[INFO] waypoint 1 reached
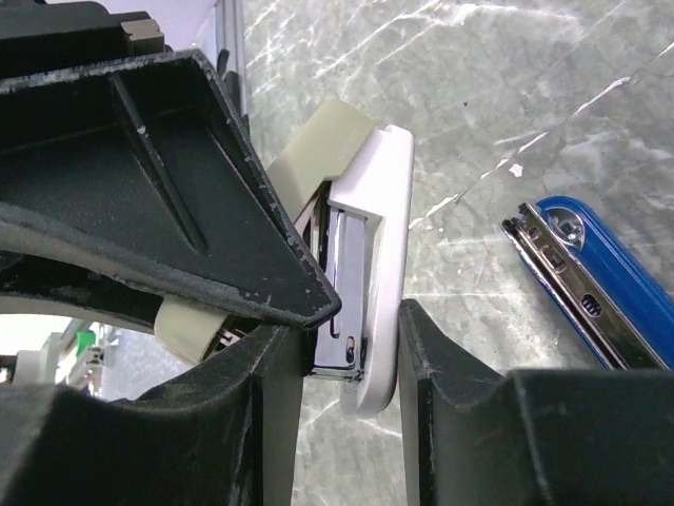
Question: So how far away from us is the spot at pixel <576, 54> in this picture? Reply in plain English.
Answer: Around 21.2 cm.

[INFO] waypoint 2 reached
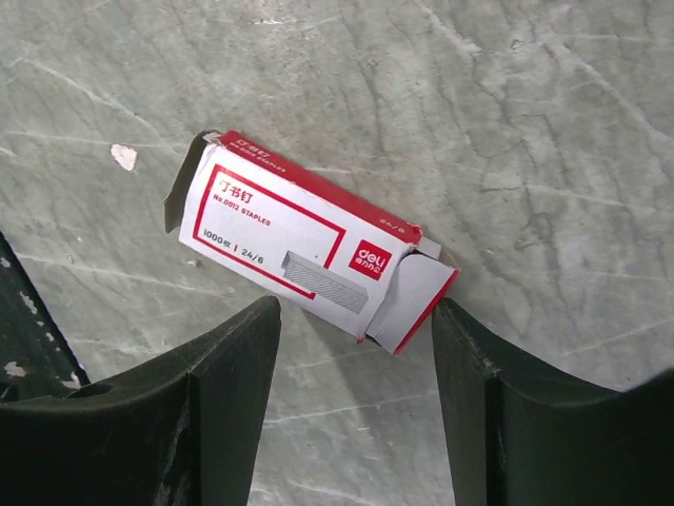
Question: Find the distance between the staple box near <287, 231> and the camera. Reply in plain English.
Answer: Close to 13.7 cm.

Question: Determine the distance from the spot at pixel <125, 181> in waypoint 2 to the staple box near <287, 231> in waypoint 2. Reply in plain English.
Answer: ~7.0 cm

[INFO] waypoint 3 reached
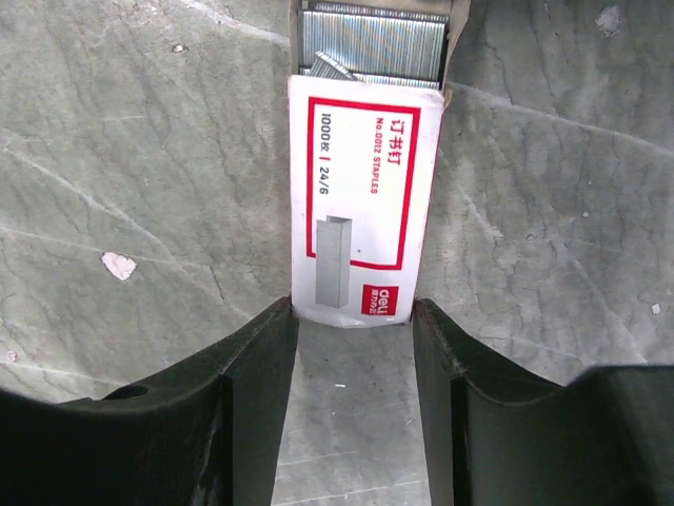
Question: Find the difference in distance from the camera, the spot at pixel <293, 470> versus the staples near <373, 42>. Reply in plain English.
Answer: 8.3 cm farther.

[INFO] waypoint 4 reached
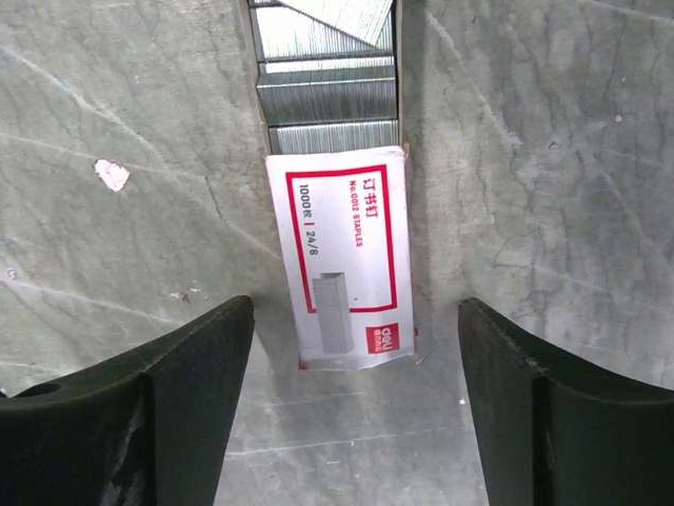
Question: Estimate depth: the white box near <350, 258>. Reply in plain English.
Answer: Roughly 12.6 cm from the viewpoint.

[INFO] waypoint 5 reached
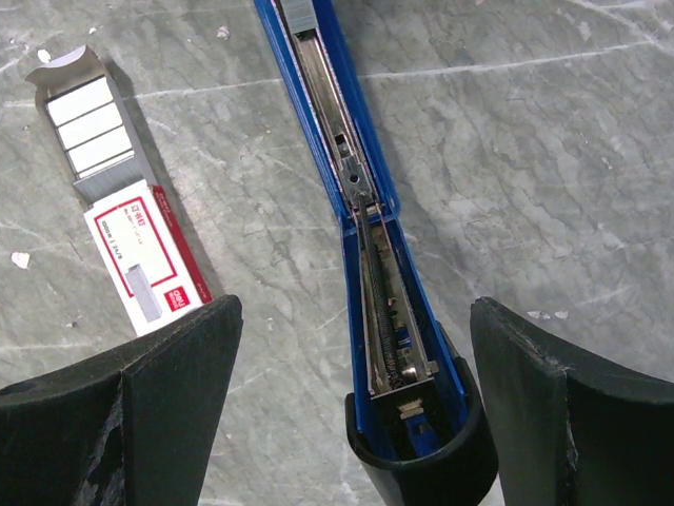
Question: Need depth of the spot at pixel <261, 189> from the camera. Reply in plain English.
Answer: Roughly 23.9 cm.

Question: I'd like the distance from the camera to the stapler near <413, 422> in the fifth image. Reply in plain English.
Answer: The stapler near <413, 422> in the fifth image sits about 10.1 cm away.

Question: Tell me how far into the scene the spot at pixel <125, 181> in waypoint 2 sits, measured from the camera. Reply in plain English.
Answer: Around 16.8 cm.

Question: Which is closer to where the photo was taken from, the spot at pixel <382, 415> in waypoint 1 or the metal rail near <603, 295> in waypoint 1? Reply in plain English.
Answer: That would be the metal rail near <603, 295> in waypoint 1.

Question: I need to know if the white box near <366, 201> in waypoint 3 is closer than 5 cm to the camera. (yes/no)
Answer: No.

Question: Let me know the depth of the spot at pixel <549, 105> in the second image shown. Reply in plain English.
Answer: That's 11.9 cm.

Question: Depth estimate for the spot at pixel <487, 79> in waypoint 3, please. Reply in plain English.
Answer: Approximately 12.4 cm.

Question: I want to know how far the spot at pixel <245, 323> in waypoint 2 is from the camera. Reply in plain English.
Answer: 11.7 cm from the camera.

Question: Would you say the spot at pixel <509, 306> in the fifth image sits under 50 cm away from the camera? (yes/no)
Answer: Yes.

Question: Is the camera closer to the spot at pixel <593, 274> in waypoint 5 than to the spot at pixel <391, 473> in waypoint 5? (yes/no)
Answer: No.

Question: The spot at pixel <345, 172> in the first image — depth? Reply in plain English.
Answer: Its depth is about 15.6 cm.

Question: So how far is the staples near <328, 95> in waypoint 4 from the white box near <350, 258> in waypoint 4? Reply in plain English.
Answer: Around 4.3 cm.

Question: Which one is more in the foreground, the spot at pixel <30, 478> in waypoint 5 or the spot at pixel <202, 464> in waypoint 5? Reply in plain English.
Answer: The spot at pixel <30, 478> in waypoint 5 is closer to the camera.

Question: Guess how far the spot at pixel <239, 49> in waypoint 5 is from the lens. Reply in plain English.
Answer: It's roughly 23.6 cm from the lens.

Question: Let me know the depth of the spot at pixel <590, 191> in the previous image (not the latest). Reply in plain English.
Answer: The camera is 13.0 cm from the spot at pixel <590, 191> in the previous image (not the latest).

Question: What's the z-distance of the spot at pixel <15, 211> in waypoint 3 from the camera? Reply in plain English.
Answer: About 14.3 cm from the camera.

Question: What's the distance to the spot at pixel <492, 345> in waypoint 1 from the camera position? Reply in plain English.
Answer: Close to 21.9 cm.

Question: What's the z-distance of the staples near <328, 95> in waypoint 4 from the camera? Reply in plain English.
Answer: I'd say 11.8 cm.

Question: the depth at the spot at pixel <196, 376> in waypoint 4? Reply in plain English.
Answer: Maybe 10.6 cm.

